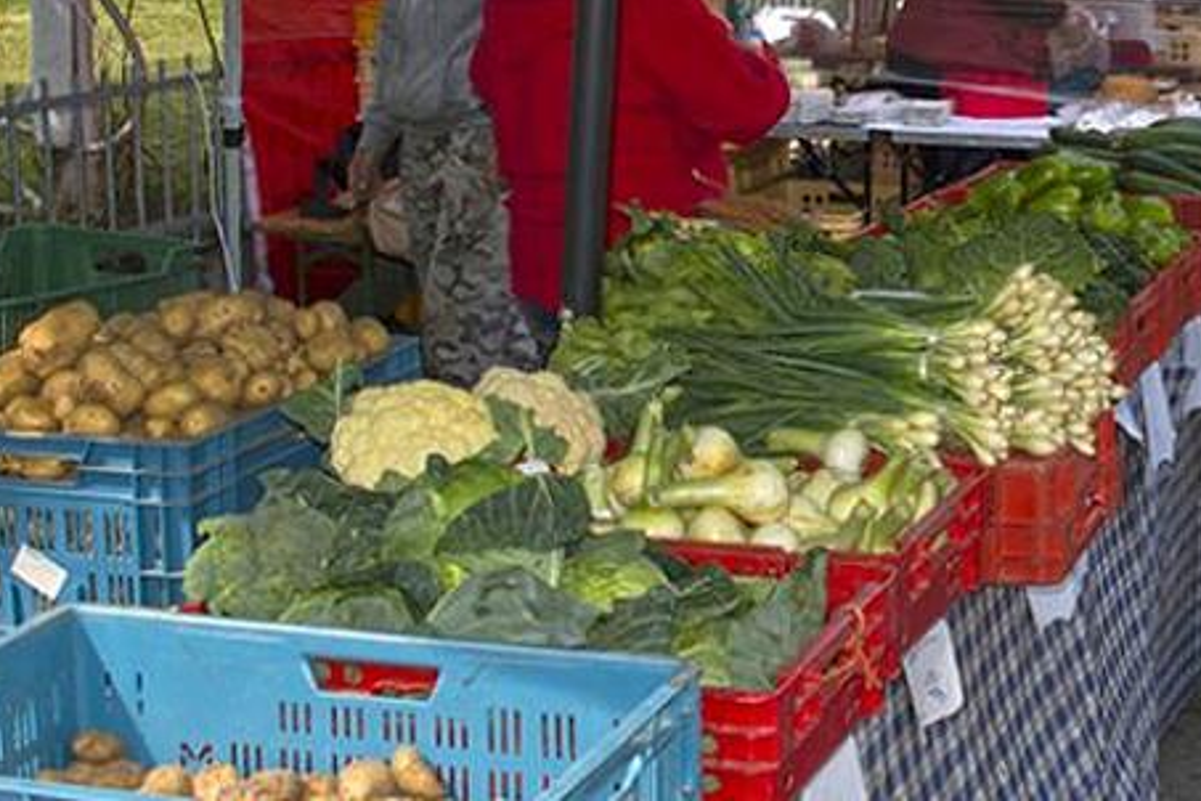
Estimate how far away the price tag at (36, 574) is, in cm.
372.7
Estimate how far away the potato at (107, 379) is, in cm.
414.5
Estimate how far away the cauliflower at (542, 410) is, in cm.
357.4
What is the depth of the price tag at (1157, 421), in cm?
480.1
